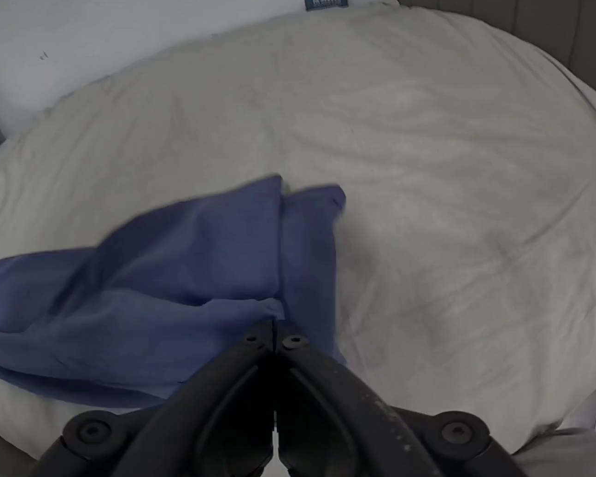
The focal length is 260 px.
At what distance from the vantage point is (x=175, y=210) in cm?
20.8

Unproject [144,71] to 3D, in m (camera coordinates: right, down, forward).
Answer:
(-0.457, -0.490, 0.579)

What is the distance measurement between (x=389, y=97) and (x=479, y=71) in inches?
7.54

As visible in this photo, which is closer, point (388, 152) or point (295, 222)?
point (295, 222)

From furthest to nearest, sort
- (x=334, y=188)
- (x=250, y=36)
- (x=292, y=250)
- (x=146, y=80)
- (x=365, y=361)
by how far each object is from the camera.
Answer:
(x=250, y=36), (x=146, y=80), (x=334, y=188), (x=292, y=250), (x=365, y=361)

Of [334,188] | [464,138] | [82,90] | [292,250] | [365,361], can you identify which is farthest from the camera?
[82,90]

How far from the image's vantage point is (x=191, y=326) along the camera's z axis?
0.495ft

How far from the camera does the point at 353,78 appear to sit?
31.3 cm

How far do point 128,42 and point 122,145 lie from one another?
2.869 ft

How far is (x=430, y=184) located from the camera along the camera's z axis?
0.205 m

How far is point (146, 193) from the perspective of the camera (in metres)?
0.249

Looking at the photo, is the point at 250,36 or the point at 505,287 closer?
the point at 505,287

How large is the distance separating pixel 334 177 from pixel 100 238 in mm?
245

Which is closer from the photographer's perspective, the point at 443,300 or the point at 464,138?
the point at 443,300

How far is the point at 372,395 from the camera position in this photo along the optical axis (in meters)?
0.063

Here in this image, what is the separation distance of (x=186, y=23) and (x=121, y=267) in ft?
3.453

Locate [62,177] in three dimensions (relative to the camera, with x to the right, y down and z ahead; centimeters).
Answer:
(-38.6, -9.0, 30.5)

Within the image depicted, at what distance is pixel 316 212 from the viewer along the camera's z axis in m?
0.185

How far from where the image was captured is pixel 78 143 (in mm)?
363

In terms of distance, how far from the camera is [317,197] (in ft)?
0.630

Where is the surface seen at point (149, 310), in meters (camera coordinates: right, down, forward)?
(-0.099, 0.051, 0.155)

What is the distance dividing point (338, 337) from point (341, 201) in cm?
9.7

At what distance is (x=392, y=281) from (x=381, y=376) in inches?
2.44
